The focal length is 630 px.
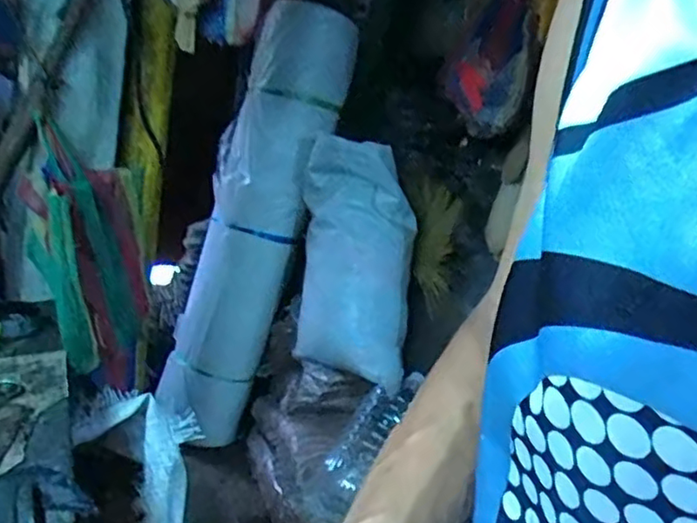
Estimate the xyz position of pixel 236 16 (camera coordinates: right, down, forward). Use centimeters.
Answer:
(-15.8, -34.7, 89.4)

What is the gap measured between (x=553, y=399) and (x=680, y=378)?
52 millimetres

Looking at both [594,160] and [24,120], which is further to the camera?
[24,120]

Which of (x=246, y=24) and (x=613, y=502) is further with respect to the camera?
(x=246, y=24)

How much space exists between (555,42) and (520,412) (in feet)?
4.408

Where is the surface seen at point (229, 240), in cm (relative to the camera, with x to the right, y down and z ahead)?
(-36.1, -6.5, 191.9)

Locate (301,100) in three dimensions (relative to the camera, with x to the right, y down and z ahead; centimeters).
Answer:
(-14.2, -48.2, 189.2)

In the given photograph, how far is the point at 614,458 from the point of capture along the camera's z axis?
0.191 metres

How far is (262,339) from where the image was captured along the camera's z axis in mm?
2052

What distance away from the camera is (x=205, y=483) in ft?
5.981

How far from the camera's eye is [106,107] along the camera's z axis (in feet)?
3.228

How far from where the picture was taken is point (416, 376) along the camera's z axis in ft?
5.702

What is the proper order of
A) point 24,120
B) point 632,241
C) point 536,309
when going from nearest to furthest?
point 632,241 < point 536,309 < point 24,120

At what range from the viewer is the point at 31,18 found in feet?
3.178

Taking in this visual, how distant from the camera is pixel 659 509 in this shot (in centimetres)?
18.7

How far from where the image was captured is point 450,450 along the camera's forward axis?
35.5cm

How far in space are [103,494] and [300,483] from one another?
759 millimetres

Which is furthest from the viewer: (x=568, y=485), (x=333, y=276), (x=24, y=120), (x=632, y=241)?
(x=333, y=276)

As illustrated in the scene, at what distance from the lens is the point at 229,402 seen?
6.691 feet

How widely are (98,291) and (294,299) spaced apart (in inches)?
47.06

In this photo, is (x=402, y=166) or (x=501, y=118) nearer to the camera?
(x=501, y=118)

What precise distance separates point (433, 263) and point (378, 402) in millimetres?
483

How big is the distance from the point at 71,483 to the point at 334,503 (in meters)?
1.000
